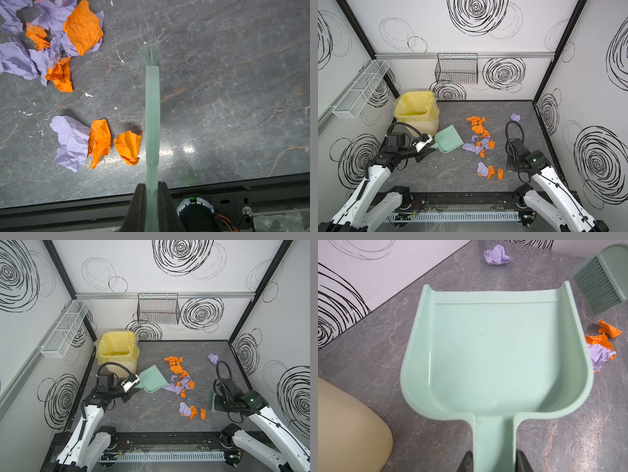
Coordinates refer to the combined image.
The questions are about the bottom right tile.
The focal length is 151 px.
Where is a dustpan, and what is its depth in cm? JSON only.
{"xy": [491, 347], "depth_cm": 14.1}
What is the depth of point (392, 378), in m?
0.337
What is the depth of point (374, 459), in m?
0.226
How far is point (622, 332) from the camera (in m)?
0.377
